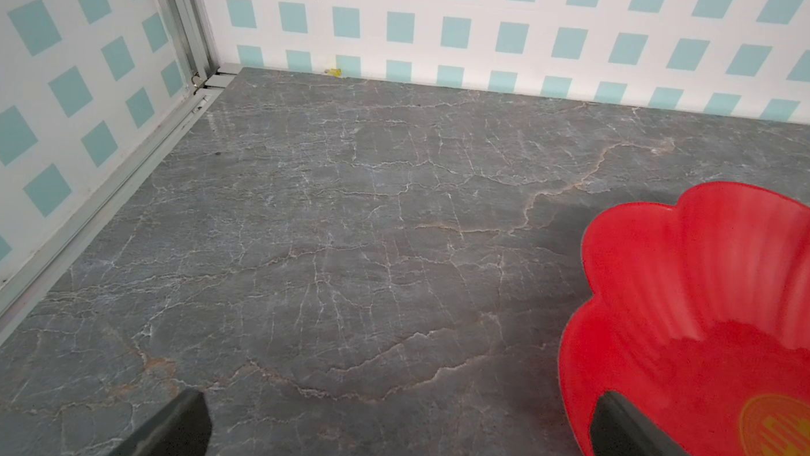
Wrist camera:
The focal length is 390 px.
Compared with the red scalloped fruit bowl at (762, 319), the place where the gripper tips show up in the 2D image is lower.
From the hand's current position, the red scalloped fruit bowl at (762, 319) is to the right.
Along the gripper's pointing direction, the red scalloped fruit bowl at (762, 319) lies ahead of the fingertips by 105 mm.
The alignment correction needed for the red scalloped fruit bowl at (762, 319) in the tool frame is 212 mm right and 73 mm down.
